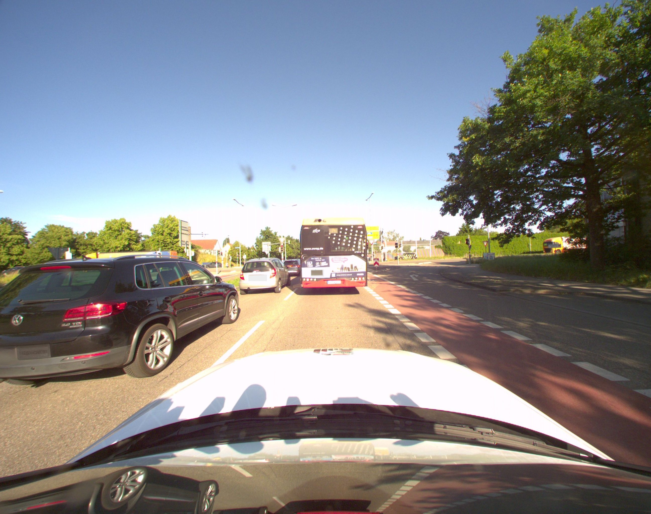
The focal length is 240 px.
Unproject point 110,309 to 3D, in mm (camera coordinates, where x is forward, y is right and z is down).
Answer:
(2865, -2583, 629)

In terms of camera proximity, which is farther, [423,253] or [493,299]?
[423,253]

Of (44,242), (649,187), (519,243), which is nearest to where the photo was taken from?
(649,187)

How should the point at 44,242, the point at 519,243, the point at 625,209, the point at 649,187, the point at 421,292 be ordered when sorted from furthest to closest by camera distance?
the point at 519,243, the point at 44,242, the point at 625,209, the point at 649,187, the point at 421,292

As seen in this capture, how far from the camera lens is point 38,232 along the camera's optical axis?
206 feet

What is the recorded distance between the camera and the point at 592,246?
11.4 m

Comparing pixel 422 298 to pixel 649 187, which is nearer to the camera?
pixel 422 298

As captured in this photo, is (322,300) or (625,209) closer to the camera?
(322,300)

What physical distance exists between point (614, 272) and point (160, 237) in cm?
6551

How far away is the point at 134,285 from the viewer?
3254mm

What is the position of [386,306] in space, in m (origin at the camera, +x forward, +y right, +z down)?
(7.34, 1.70, 1.52)

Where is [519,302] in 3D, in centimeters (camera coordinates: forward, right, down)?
(768, 596, 147)

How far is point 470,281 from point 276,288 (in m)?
9.62

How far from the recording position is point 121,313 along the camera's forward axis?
291 centimetres

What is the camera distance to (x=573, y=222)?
14596mm

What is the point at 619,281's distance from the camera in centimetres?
927

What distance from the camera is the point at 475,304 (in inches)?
296

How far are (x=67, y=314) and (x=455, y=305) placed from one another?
8.26 meters

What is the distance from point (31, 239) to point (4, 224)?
6.43 m

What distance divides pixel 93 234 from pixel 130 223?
9428 millimetres

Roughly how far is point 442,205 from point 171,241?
195 ft

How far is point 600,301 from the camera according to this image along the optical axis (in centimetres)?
719

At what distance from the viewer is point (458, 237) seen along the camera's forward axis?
65.2m
